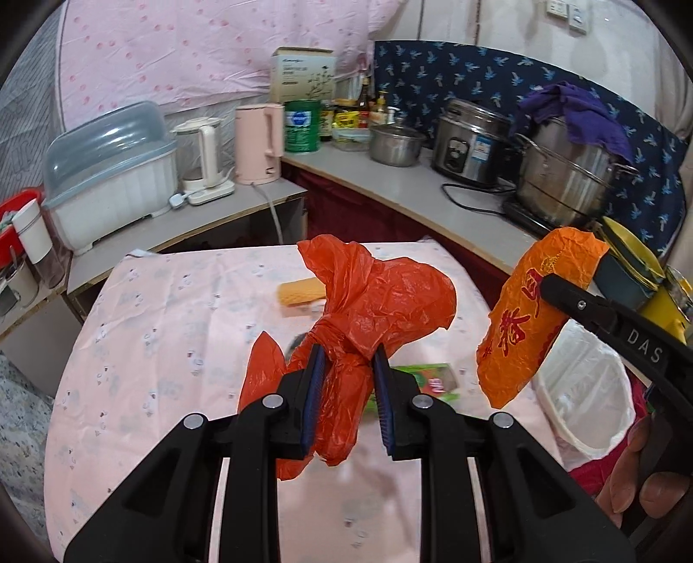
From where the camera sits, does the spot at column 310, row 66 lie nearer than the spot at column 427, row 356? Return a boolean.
false
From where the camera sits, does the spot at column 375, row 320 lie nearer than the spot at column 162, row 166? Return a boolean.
true
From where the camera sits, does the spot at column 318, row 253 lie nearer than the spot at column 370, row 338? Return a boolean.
false
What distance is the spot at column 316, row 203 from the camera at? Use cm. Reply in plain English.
That's 87.2 cm.
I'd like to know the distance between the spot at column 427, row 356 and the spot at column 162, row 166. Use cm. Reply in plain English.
Approximately 69.4 cm.
